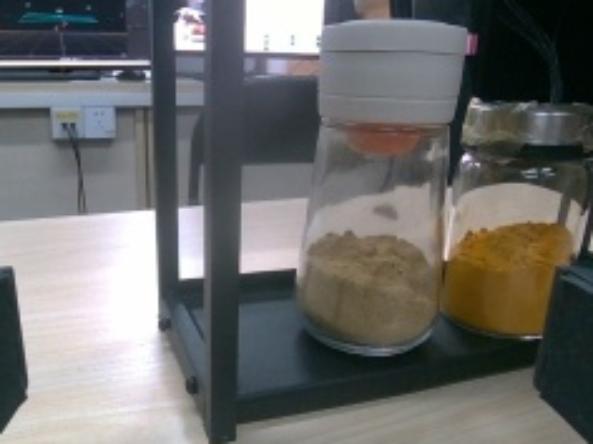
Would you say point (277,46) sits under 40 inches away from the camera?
no
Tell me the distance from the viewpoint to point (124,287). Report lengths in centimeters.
The camera is 39.6 centimeters from point (124,287).
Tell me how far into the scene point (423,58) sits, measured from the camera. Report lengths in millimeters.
The camera is 259 millimeters from point (423,58).
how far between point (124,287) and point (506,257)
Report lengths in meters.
Just about 0.258 meters.
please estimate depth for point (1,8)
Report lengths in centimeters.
About 168.6 centimeters from the camera.
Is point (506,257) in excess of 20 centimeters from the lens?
yes
